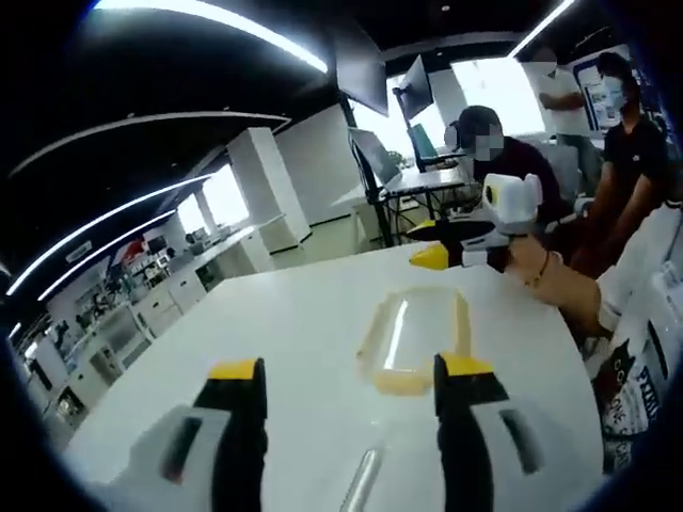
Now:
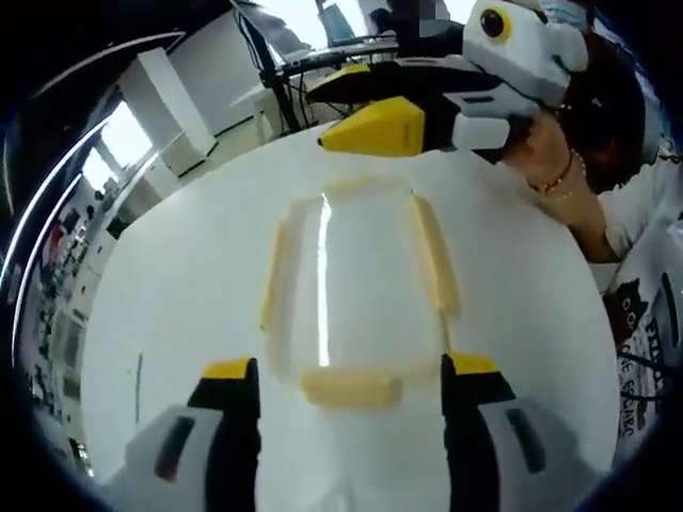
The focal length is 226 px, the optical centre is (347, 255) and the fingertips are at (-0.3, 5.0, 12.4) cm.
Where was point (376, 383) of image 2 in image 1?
[412, 379]
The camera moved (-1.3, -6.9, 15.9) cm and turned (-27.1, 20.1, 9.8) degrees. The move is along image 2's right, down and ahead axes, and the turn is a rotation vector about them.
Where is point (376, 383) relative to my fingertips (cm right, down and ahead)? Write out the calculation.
Same point in image 1: (412, 379)
Lens distortion: too large to triangulate
Estimated depth ≈ 13.6 cm
Right of the camera ≈ 2.0 cm
Down from the camera ≈ 8.8 cm
Offset = (right, down, depth) − fingertips = (2.0, 8.8, 13.6) − (-0.3, 5.0, 12.4) = (2.3, 3.8, 1.2) cm
Is that point where the fingertips would close? no
